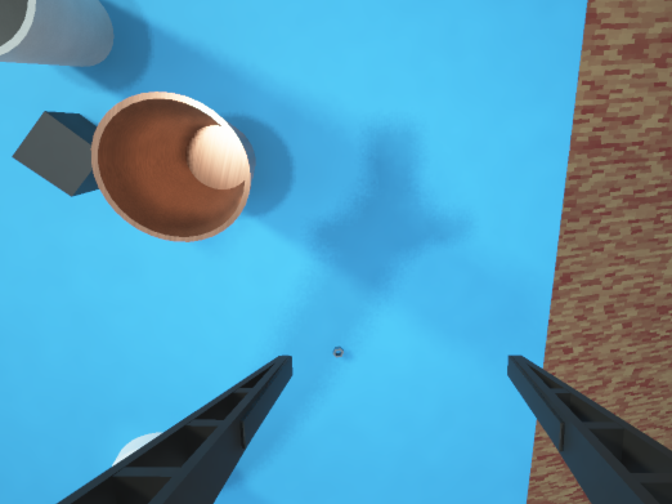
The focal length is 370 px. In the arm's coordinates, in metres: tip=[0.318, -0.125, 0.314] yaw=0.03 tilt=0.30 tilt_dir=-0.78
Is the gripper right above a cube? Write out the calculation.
Cube: pixel (61, 151)
Spot straight below the gripper: (345, 220)
Offset right in the picture: about -0.185 m
Offset up in the picture: about 0.068 m
Picture right, in the arm's axes = (cos(yaw), sin(yaw)) = (cos(0.03), sin(0.03)) = (1.000, 0.030)
Picture up, in the arm's axes = (-sin(yaw), cos(yaw)) = (-0.030, 1.000)
Move = offset right * picture right + offset up * picture up = -0.185 * (1.000, 0.030) + 0.068 * (-0.030, 1.000) = (-0.187, 0.062) m
Goal = tip + move = (0.318, -0.125) + (-0.187, 0.062) = (0.131, -0.063) m
Length of the move = sqrt((-0.187)^2 + 0.062^2) = 0.197 m
Lined up (within 0.02 m)? 0.197 >= 0.02, so no
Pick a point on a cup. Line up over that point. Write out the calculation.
Cup: pixel (171, 166)
Spot straight below the gripper: (345, 220)
Offset right in the picture: about -0.123 m
Offset up in the picture: about 0.054 m
Picture right, in the arm's axes = (cos(yaw), sin(yaw)) = (cos(0.03), sin(0.03)) = (1.000, 0.030)
Picture up, in the arm's axes = (-sin(yaw), cos(yaw)) = (-0.030, 1.000)
Move = offset right * picture right + offset up * picture up = -0.123 * (1.000, 0.030) + 0.054 * (-0.030, 1.000) = (-0.125, 0.050) m
Goal = tip + move = (0.318, -0.125) + (-0.125, 0.050) = (0.193, -0.075) m
Length of the move = sqrt((-0.125)^2 + 0.050^2) = 0.135 m
Lined up already (within 0.02 m)? 0.135 >= 0.02, so no
